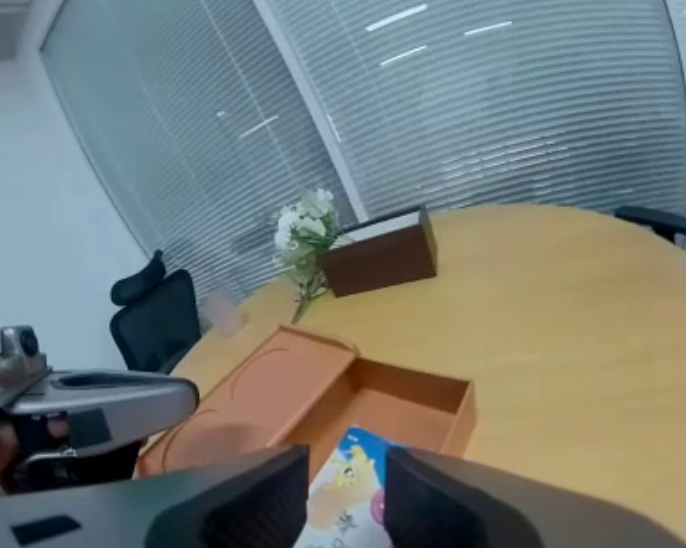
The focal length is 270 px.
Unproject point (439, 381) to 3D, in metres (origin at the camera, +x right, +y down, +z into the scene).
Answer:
(0.076, 0.084, 0.196)

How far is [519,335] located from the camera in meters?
0.26

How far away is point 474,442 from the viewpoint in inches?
7.23

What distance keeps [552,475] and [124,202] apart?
62.35 inches

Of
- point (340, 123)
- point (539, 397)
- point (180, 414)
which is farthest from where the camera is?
point (340, 123)

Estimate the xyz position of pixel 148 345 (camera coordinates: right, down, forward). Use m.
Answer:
(-0.841, 0.285, 0.995)

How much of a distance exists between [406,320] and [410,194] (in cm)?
52.8

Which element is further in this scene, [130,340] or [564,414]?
[130,340]

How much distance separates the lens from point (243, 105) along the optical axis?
0.79m

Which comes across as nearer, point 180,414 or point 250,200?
point 180,414

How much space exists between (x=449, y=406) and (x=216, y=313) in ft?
1.71

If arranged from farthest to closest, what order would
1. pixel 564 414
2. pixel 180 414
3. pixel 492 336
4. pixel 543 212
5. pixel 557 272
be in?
pixel 543 212, pixel 557 272, pixel 492 336, pixel 564 414, pixel 180 414

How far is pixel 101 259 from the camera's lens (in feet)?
3.50

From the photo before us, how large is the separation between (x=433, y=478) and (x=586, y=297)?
329mm

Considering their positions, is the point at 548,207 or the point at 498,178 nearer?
the point at 548,207

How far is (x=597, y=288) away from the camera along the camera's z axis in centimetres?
26.3

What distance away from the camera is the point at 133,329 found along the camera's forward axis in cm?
101.6

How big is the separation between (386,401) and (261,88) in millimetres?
905

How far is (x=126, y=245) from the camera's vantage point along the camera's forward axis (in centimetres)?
115.7

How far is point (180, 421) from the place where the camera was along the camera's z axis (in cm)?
12.9

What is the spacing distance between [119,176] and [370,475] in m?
1.46

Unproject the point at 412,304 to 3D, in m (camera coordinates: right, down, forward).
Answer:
(0.105, 0.045, 0.403)

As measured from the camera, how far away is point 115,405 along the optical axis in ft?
0.34
